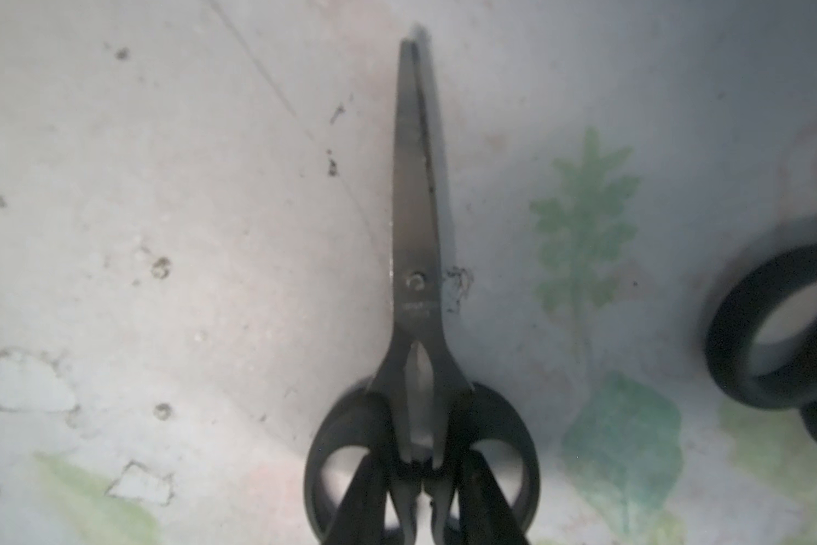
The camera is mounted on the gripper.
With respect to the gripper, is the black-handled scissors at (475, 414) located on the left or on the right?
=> right
